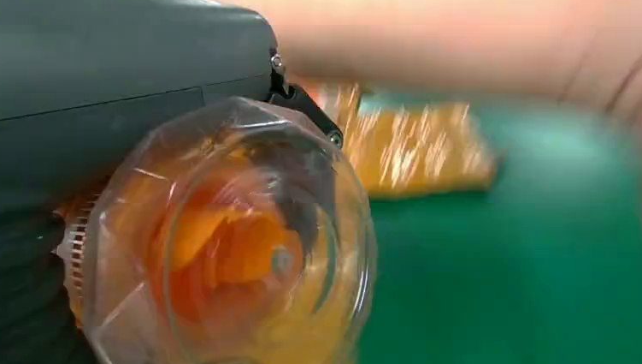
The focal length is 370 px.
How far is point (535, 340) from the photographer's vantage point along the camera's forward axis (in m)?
0.177

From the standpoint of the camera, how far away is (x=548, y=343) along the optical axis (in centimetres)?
17.4

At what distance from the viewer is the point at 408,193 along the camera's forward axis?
0.932 feet

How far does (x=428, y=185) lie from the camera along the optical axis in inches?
11.07

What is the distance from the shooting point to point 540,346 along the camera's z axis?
0.572 feet

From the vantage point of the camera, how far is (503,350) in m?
0.178

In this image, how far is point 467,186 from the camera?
0.275 meters

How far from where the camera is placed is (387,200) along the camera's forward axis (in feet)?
0.936
